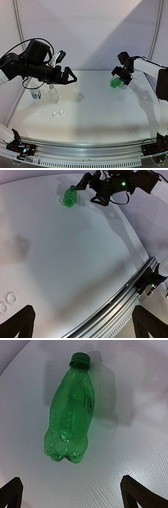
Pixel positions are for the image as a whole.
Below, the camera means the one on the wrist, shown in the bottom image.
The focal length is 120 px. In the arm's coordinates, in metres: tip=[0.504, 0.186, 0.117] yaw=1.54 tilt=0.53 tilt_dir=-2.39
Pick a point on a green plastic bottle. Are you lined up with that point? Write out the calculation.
Green plastic bottle: at (69, 419)
Going straight down, the gripper lands at: (95, 450)
Offset right in the picture ≈ -0.022 m
Offset up in the picture ≈ 0.055 m
Picture right, in the arm's axes = (cos(yaw), sin(yaw)) = (cos(1.54), sin(1.54)) = (0.031, 1.000)
Picture up, in the arm's axes = (-sin(yaw), cos(yaw)) = (-1.000, 0.031)
Move = offset right × picture right + offset up × picture up = -0.022 × (0.031, 1.000) + 0.055 × (-1.000, 0.031) = (-0.056, -0.020) m
Goal = tip + move = (0.504, 0.186) + (-0.056, -0.020) = (0.448, 0.166) m
Distance to move = √((-0.056)² + (-0.020)²) = 0.059 m
Lined up (within 0.02 m)? 0.059 ≥ 0.02, so no
